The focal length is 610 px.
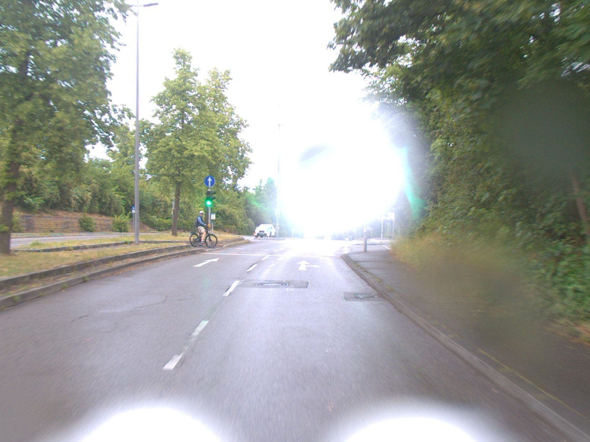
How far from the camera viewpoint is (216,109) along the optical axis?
4355 cm

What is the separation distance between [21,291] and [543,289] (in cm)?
844

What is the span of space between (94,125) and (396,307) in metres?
8.82

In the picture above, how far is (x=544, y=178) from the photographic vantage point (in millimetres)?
12219

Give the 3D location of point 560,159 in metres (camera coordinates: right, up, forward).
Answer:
(4.69, 1.04, 10.99)

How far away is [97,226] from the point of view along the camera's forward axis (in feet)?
188

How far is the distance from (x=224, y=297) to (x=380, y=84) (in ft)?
43.3

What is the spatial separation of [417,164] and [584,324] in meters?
17.7

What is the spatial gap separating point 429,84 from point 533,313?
379 centimetres

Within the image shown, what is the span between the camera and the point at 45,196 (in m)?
47.9

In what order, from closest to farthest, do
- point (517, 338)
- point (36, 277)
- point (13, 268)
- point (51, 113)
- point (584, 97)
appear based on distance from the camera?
point (517, 338) < point (584, 97) < point (36, 277) < point (13, 268) < point (51, 113)

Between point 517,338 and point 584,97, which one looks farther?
point 584,97

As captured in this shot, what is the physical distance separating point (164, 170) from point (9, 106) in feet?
61.0

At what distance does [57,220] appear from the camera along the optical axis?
163 ft

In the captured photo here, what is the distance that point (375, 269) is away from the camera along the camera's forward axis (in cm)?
1764

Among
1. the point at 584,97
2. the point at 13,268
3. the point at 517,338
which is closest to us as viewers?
the point at 517,338

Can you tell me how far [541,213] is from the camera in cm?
1185

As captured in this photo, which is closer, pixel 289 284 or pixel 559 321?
pixel 559 321

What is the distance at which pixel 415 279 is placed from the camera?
1434 cm

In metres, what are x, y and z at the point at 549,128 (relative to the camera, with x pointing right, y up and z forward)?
(4.97, 1.71, 12.11)

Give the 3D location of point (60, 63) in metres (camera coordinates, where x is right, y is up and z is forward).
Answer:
(-5.72, 3.67, 14.80)

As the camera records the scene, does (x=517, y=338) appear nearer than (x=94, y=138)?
Yes

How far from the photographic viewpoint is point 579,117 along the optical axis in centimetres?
1037
